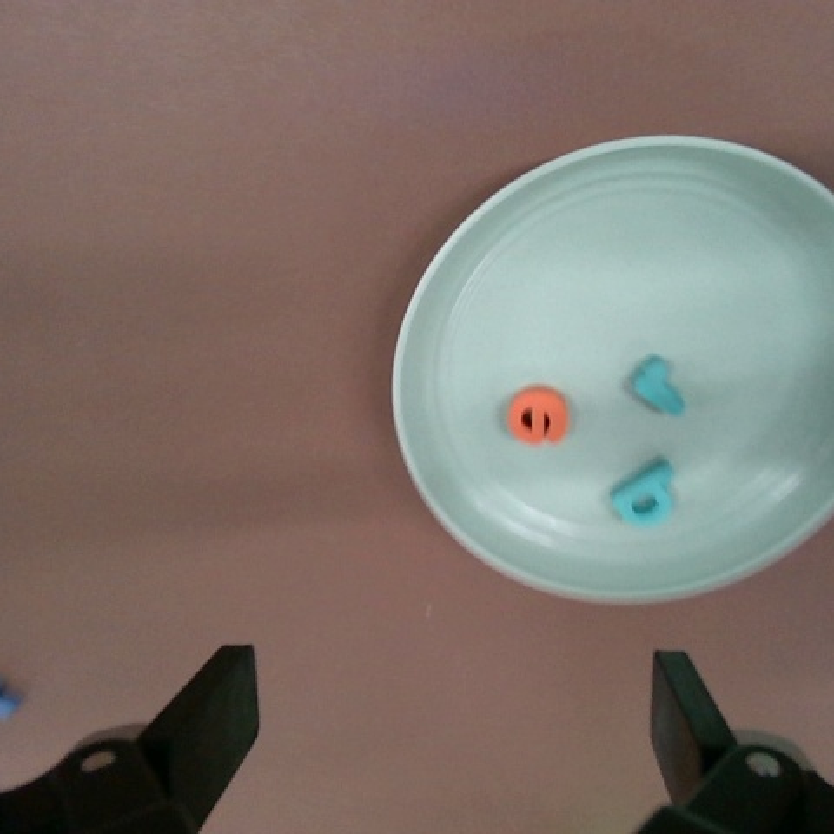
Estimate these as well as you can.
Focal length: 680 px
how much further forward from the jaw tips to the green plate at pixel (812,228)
92 millimeters.
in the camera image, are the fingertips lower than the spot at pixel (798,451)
Yes.
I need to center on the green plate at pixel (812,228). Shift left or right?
Right.
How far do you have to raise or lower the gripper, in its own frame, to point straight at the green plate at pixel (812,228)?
119 millimeters up.
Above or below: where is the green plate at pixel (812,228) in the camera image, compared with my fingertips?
Above.
